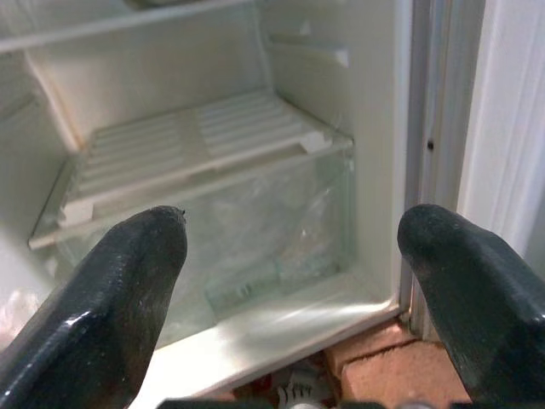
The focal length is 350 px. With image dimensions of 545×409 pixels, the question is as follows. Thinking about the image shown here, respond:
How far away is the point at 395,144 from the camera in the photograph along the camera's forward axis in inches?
13.72

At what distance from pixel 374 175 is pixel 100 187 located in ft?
1.013

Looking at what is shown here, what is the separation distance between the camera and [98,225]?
37.1 cm

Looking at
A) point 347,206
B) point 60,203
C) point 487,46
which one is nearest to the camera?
point 487,46

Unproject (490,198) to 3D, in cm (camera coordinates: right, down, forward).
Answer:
(17.1, -0.5, 27.4)

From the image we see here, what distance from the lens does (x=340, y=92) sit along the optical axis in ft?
1.348

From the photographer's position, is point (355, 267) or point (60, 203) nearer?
point (60, 203)

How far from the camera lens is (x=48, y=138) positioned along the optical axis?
48.5 centimetres

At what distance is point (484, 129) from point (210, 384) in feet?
1.327

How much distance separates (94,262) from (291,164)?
1.163 feet

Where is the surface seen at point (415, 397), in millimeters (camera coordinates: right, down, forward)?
(172, 234, 423)

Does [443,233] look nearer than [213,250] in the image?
Yes

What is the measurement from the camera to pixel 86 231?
36.8 centimetres

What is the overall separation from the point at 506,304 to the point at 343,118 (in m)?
0.383

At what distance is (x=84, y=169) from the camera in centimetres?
43.5

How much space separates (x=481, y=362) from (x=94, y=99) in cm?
60.1

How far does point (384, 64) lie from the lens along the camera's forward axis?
0.323 meters

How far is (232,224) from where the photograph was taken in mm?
432

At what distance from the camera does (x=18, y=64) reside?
0.457 m

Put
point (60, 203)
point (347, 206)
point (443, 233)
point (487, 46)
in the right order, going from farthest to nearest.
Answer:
point (347, 206) > point (60, 203) > point (487, 46) > point (443, 233)

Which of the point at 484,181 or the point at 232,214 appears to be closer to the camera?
the point at 484,181

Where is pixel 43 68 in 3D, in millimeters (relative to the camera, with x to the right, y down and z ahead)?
(-332, -196, 497)

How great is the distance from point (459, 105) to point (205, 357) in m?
0.412
